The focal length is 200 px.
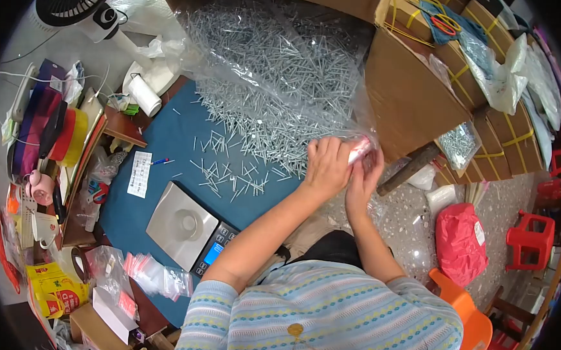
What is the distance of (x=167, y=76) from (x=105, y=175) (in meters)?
0.35

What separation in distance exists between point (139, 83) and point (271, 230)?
556mm

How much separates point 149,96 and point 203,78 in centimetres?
18.8

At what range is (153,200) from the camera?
454 mm

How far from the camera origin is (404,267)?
2.638 ft

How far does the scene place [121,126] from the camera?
426 millimetres

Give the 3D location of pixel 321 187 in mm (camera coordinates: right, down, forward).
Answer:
(71, 22, 338)

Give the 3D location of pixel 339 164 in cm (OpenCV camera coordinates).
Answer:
(10.0, -1.8, 32.3)

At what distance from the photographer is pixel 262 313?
0.20 meters

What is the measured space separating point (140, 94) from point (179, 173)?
277 mm

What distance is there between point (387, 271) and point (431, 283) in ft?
2.71

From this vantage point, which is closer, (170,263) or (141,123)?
(170,263)

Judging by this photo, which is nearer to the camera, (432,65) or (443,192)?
(432,65)

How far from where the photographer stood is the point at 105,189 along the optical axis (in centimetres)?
44.6

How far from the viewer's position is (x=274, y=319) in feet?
0.65

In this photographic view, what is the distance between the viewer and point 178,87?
1.583 ft

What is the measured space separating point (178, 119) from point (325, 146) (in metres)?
0.39

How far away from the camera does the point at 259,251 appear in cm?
30.0

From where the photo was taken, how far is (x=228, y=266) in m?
0.28

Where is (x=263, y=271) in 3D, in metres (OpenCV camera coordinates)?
(-0.038, 0.219, 0.409)
